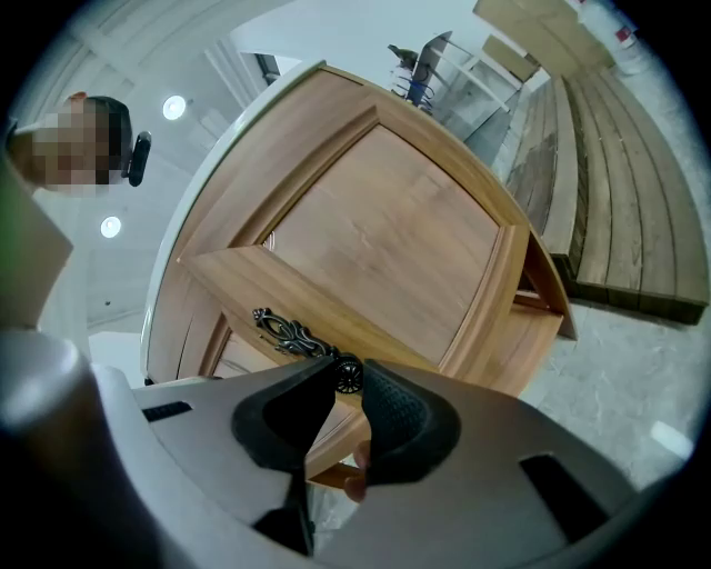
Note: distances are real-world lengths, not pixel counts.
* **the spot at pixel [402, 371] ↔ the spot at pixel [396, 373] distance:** 0.2 inches
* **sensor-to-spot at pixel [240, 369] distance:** 6.6 inches
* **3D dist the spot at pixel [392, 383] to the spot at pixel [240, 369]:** 7.6 inches
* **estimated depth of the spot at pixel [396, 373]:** 3.2 inches
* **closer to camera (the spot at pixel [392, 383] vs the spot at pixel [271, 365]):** the spot at pixel [392, 383]
